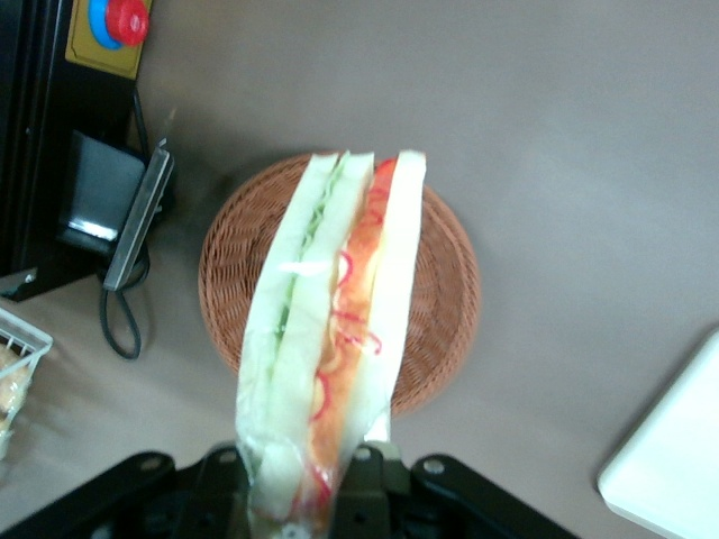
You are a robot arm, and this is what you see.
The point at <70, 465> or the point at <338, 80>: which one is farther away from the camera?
the point at <70, 465>
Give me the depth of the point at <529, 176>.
45.2 cm
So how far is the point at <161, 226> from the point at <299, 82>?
23.0 cm
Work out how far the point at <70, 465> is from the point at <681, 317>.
81.7 cm
